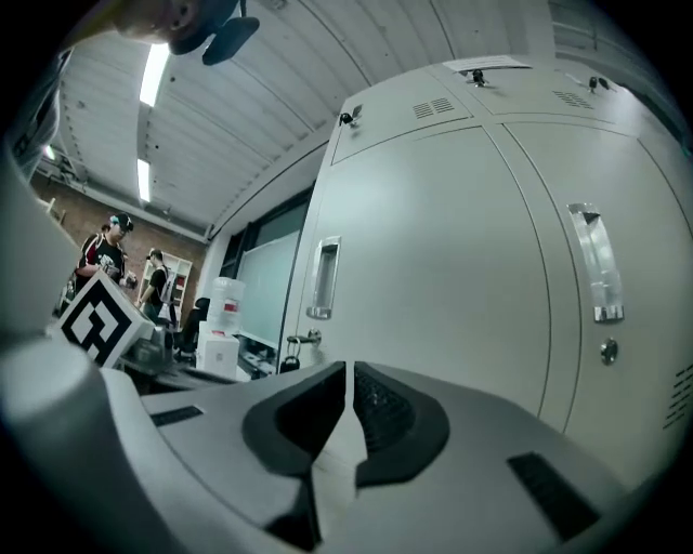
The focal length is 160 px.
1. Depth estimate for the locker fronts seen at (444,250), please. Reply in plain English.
The depth is 5.2 inches.
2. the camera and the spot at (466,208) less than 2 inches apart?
No.
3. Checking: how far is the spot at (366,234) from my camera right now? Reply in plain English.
That's 7.3 inches.
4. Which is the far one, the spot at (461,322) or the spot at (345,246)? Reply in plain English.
The spot at (345,246) is deeper.
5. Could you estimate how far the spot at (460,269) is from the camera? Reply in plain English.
Approximately 4.8 inches.
